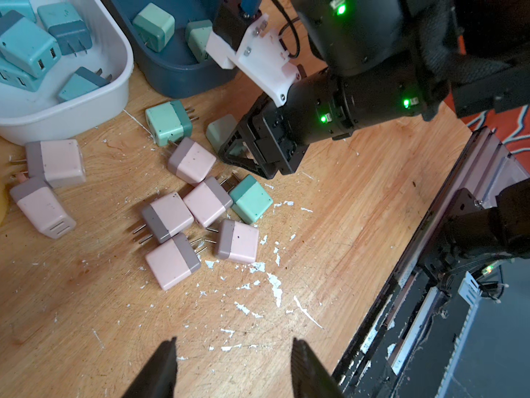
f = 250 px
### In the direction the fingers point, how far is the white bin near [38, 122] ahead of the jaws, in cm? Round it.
17 cm

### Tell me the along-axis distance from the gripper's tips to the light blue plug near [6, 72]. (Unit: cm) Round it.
23 cm

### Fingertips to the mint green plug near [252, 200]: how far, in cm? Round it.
21 cm

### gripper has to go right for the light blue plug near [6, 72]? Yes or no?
No

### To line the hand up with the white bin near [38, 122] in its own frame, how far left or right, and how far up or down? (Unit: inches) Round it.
7 in left, 2 in up

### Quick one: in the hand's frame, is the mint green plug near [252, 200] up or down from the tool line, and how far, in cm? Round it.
3 cm down

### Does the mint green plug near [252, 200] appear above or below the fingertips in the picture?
Above

